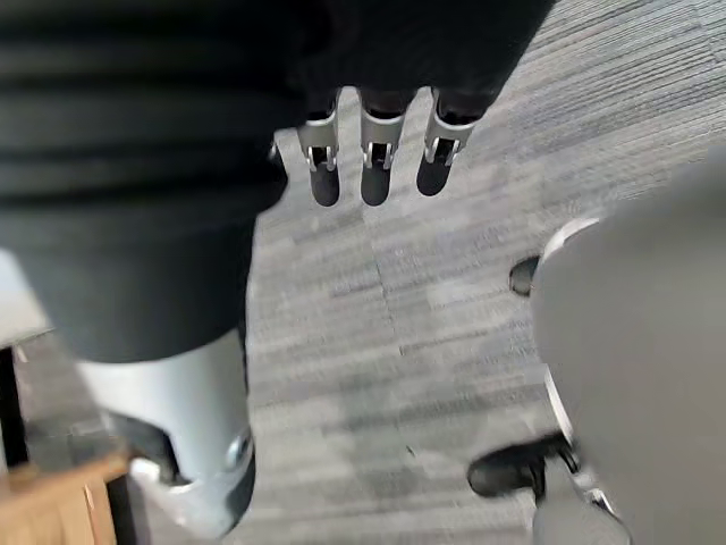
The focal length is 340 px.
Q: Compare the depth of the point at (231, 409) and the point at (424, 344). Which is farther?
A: the point at (424, 344)
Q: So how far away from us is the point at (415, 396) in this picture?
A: ~22.4 inches
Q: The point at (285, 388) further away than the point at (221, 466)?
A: yep
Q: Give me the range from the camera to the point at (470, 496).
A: ~21.1 inches
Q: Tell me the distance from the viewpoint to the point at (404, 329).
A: ~22.9 inches
